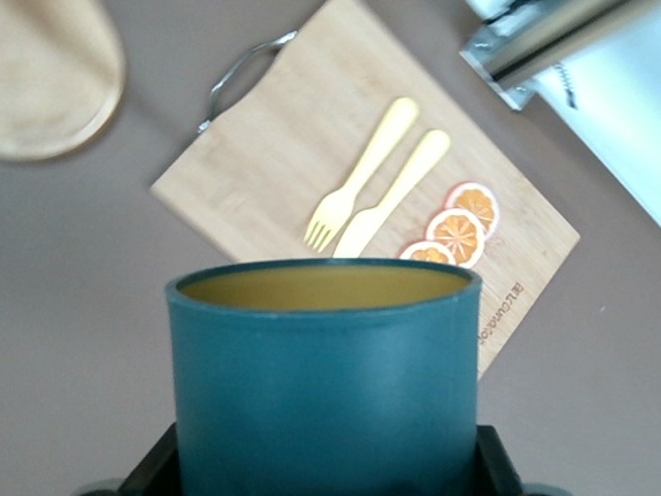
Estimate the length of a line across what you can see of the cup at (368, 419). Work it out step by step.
Real size ≈ 6.8 cm
Endpoints: (178, 419), (474, 419)
Size in the image = 474 - 178 = 296 px
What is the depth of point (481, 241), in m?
0.481
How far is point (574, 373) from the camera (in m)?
0.539
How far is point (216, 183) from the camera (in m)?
0.415
